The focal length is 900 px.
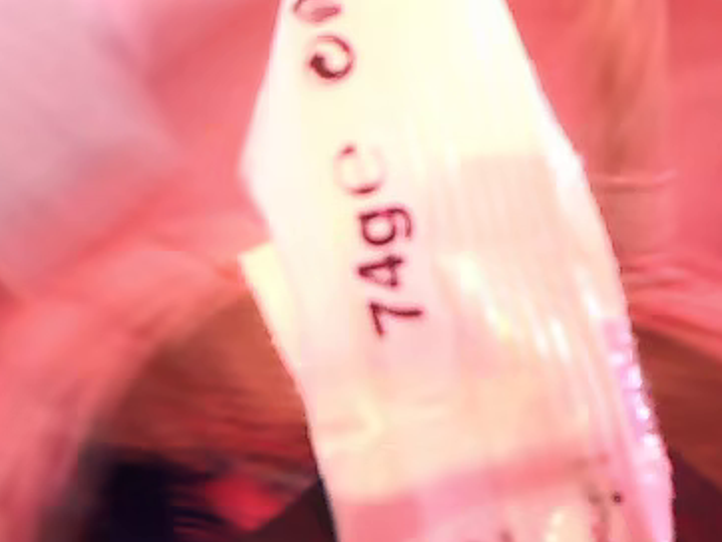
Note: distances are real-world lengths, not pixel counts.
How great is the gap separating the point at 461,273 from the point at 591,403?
16mm

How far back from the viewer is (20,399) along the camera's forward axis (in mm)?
400

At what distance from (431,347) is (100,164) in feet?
1.332

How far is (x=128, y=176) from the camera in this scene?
18.59 inches

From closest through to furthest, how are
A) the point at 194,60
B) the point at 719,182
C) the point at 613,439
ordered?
the point at 613,439
the point at 719,182
the point at 194,60

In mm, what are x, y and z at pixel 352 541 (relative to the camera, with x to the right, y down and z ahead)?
(-1, 23, 78)

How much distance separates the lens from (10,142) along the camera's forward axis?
0.419m

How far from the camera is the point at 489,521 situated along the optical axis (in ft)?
0.247

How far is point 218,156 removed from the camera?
1.629 ft

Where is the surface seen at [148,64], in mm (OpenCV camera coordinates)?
(-131, -129, 580)

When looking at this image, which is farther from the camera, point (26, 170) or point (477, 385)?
point (26, 170)

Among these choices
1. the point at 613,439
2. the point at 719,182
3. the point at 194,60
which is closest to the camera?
the point at 613,439

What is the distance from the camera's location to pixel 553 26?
1.645ft

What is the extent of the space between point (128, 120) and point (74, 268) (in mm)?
76

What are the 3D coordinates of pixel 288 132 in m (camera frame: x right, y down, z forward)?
(-0.007, -0.013, 0.083)

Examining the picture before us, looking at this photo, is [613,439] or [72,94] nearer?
[613,439]

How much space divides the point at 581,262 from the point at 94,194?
41.0 cm

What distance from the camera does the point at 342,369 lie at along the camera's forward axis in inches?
3.14

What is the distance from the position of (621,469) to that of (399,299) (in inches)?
0.94

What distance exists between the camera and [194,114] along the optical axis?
1.752 feet

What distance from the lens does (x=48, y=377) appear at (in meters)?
0.405

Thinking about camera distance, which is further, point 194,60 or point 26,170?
point 194,60
